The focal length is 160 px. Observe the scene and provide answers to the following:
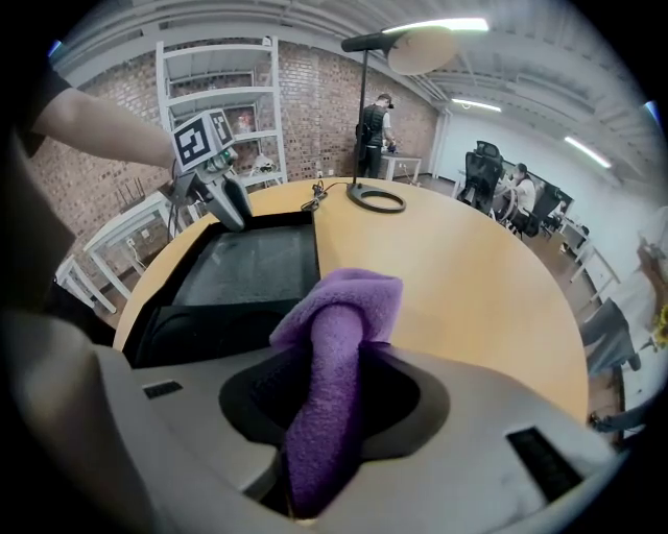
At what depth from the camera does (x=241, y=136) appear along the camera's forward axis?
96.5 cm

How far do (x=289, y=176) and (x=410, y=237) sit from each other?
2229 mm

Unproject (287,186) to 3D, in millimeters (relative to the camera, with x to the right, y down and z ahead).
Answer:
(-171, -279, 524)

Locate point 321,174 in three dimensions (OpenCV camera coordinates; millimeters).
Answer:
(-203, -1406, 2303)

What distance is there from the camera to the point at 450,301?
0.17m

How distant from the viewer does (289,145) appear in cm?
175.3

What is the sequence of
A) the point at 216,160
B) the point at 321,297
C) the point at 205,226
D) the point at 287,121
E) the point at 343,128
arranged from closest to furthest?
the point at 321,297 < the point at 216,160 < the point at 205,226 < the point at 287,121 < the point at 343,128

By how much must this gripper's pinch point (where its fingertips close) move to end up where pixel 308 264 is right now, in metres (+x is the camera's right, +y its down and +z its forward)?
(-0.028, -0.051, 0.102)

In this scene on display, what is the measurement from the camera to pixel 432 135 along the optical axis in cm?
337.5

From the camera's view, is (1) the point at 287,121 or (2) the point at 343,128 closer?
(1) the point at 287,121

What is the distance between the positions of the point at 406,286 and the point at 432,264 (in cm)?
7.3

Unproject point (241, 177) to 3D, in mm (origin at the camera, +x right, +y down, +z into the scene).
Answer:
(-923, -845, 1313)

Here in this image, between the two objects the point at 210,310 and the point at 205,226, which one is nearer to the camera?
the point at 210,310

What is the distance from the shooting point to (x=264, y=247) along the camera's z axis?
0.775ft

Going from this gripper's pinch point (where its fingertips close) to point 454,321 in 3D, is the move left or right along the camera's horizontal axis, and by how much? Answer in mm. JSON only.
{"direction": "right", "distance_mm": 147}

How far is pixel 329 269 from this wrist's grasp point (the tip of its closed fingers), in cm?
11.7

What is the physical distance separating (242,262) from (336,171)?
2.70 meters

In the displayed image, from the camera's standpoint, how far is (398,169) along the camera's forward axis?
10.631 feet

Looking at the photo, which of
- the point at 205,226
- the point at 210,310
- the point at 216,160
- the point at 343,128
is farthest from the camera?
the point at 343,128

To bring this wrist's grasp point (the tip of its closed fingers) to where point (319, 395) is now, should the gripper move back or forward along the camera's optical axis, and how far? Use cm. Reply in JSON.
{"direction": "back", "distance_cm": 3.4}

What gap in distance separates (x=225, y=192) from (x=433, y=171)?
5.56 metres

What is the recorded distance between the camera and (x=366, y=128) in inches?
65.99

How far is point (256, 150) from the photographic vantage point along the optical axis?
5.038ft

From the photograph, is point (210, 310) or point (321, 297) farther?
point (210, 310)

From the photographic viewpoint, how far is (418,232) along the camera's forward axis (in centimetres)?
29.3

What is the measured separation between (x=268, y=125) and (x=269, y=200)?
6.221 ft

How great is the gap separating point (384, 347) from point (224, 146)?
30.0cm
